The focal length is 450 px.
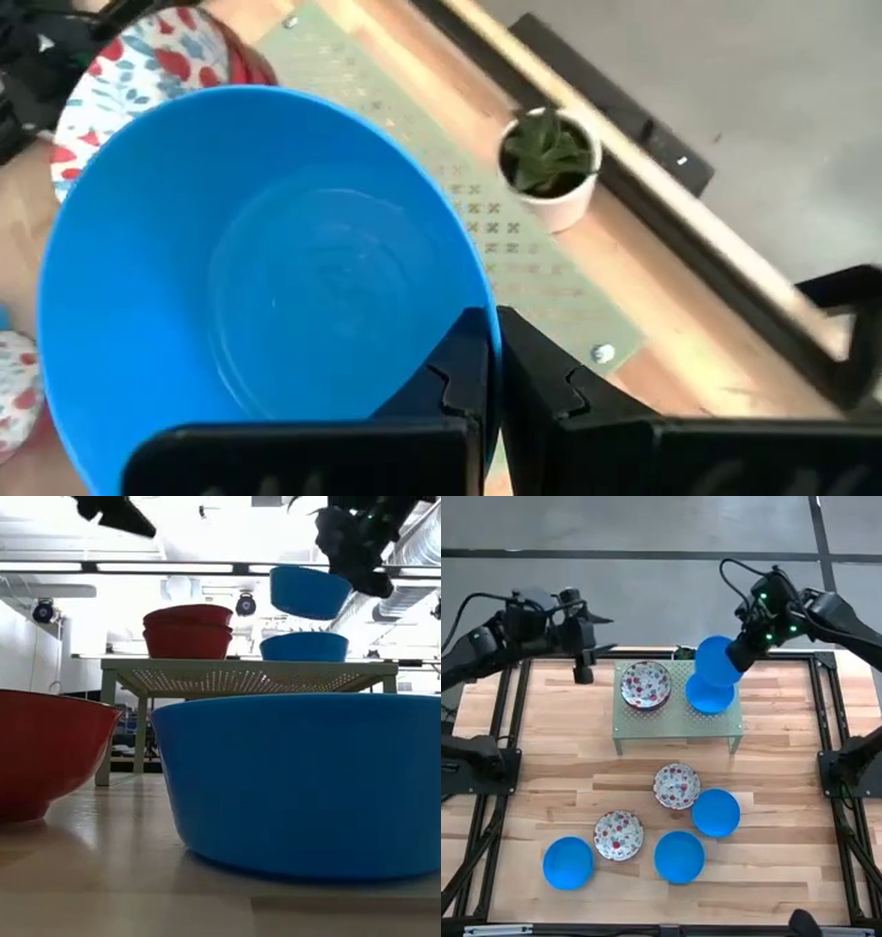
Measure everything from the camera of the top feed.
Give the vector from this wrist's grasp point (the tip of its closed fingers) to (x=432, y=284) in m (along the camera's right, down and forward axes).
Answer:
(-0.016, -0.009, 0.023)

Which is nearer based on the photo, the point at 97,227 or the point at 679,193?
the point at 97,227

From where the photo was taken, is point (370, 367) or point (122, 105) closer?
point (370, 367)

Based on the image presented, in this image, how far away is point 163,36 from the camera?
0.239 metres

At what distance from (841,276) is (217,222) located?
40.5 cm

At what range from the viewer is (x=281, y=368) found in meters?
0.146

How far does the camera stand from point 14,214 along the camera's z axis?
0.517 meters

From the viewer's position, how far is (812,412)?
0.308 metres

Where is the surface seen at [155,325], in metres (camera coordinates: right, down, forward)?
(-0.086, 0.022, 0.130)

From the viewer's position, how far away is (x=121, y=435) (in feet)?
0.381

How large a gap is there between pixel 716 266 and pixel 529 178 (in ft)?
0.517

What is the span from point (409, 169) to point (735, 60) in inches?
58.61

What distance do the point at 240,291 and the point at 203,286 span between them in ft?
0.037

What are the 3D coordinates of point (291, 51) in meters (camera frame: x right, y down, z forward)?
(-0.111, -0.139, 0.310)

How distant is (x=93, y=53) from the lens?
20.68 inches

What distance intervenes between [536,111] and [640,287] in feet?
0.521

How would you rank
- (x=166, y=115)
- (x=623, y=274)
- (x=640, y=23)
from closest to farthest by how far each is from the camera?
(x=166, y=115) → (x=623, y=274) → (x=640, y=23)

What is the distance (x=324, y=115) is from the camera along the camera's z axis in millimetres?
108

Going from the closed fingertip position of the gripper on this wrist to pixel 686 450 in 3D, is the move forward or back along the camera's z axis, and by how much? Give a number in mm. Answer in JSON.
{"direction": "back", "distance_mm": 74}

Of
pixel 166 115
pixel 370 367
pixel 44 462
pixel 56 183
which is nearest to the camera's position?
pixel 166 115

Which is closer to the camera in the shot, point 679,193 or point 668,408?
point 668,408

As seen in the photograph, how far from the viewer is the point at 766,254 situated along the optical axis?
110.3cm

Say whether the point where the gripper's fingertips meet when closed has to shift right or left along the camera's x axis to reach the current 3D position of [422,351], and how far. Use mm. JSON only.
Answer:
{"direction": "left", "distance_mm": 19}

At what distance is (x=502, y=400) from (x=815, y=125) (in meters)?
1.470

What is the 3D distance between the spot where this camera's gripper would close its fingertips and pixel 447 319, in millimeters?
23

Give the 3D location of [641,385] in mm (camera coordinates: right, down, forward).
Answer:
(144, 101, 336)

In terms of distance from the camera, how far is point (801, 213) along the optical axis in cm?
111.0
